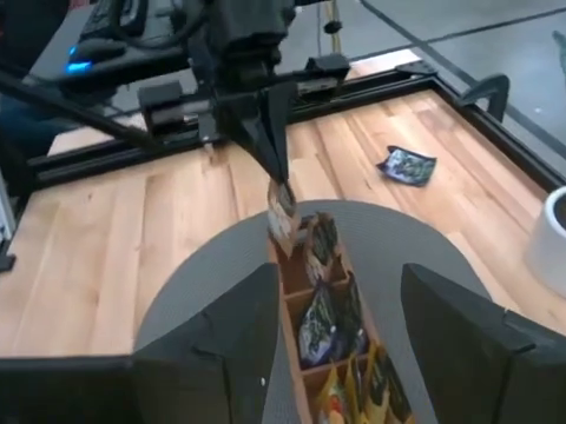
Less than 0.2 m between the lens and point (502, 166)? Yes or no?

No

From point (502, 166), how far is point (347, 365)?

0.382 m

Where along the depth axis is point (347, 365), counting from the camera?

0.293 m

